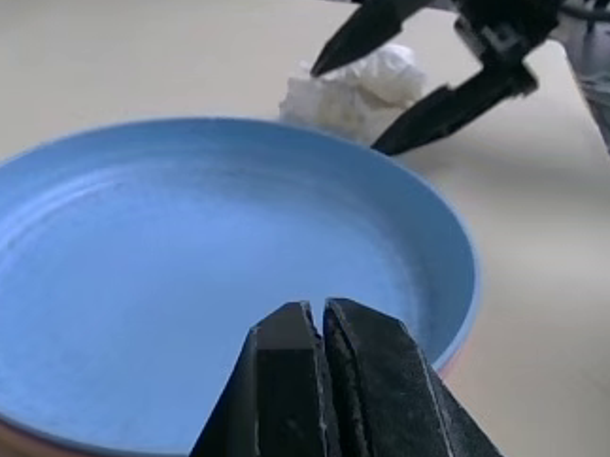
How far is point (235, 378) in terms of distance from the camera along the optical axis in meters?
0.075

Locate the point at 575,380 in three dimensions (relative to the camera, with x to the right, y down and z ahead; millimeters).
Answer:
(96, 55, 271)

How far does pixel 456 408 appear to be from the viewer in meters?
0.073

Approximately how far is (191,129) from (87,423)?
161 mm

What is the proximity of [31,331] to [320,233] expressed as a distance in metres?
0.122

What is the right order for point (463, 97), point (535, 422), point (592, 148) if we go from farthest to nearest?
point (592, 148) > point (463, 97) > point (535, 422)

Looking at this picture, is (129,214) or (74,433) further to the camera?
(129,214)

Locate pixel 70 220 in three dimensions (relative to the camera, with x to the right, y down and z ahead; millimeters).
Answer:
(-96, -3, 302)

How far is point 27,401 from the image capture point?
21.9cm

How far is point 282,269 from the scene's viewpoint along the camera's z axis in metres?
0.292

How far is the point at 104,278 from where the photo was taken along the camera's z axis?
276 mm

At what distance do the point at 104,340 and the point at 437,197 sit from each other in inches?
5.35

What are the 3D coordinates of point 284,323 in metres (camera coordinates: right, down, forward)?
(-0.002, 0.011, 0.082)

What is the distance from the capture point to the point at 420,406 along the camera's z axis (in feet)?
0.233

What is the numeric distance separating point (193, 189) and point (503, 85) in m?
0.153

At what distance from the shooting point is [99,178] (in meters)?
0.321

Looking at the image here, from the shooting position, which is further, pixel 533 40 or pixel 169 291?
pixel 533 40

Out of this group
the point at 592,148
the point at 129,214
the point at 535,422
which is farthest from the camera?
the point at 592,148

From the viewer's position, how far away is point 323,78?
0.397m

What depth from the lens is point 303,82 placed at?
0.402 metres

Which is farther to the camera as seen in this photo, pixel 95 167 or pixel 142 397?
pixel 95 167

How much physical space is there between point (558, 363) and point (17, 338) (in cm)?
19.2
